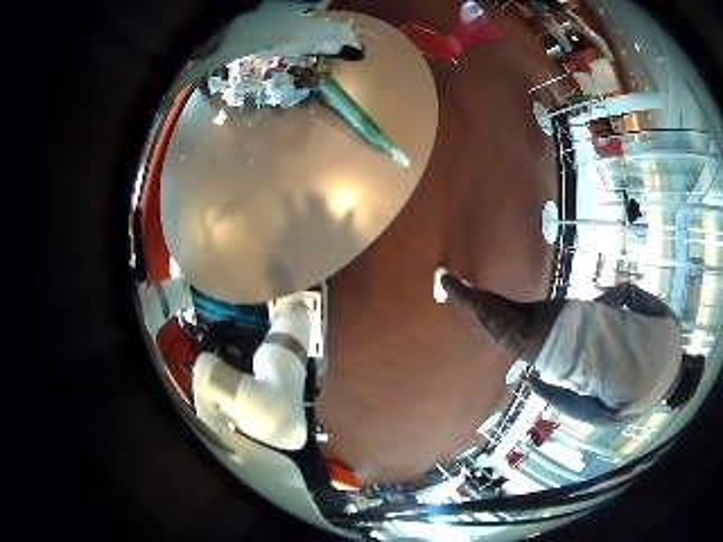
Pixel (520,290) sits 6 feet from the camera.
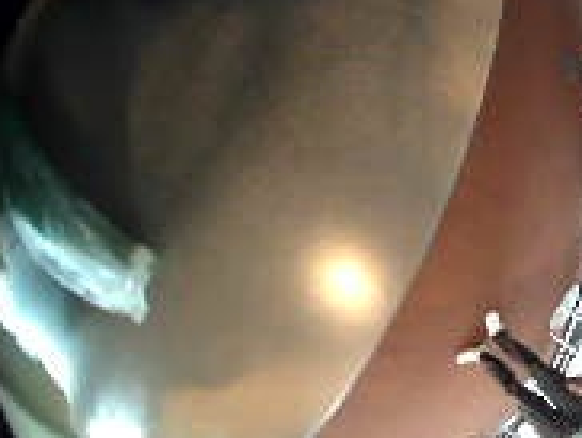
Pixel (545,302) sits 4 feet from the camera.
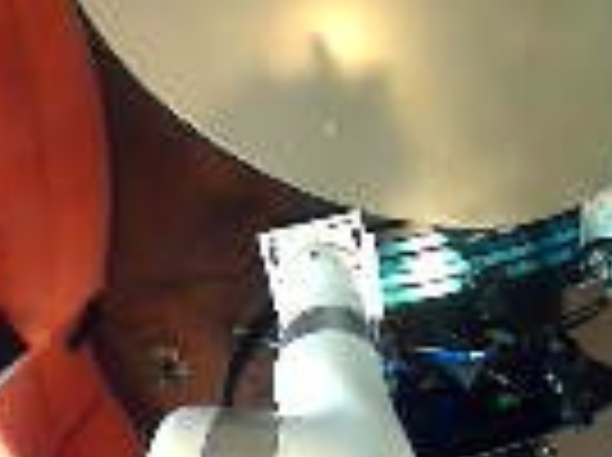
Pixel (43,399) sits 3 feet from the camera.
